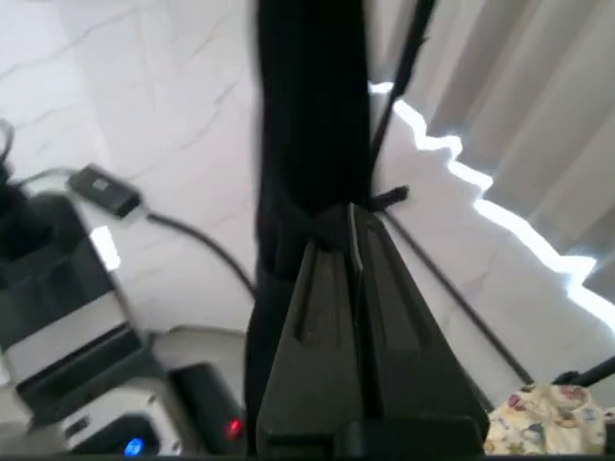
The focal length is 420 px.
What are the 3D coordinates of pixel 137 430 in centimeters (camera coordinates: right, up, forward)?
(-19.8, -23.4, 47.9)

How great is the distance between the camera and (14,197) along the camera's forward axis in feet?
1.721

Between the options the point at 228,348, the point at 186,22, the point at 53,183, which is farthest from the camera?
the point at 186,22

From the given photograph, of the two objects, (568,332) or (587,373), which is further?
(568,332)

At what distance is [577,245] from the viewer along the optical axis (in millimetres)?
1196

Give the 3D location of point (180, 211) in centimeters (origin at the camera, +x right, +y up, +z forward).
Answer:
(-38.2, 5.6, 124.4)

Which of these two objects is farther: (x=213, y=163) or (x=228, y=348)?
(x=213, y=163)

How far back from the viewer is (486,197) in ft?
4.529

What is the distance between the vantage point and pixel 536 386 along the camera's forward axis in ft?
1.899

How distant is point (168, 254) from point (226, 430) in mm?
586

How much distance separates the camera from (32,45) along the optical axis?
5.524 ft

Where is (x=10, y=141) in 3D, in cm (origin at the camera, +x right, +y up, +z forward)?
(-98.1, 29.5, 135.8)

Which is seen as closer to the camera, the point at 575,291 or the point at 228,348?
the point at 228,348

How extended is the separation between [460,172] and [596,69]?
0.534m

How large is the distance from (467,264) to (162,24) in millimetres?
1660

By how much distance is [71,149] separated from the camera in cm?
135.6

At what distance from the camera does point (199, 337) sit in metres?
0.791

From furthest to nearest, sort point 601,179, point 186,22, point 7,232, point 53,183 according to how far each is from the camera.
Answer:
point 186,22 → point 53,183 → point 601,179 → point 7,232

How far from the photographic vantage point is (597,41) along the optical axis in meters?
0.980

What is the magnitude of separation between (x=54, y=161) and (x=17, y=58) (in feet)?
2.155

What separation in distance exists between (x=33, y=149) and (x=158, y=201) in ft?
1.591

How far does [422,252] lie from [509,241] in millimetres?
309

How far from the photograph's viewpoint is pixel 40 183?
125.8 centimetres
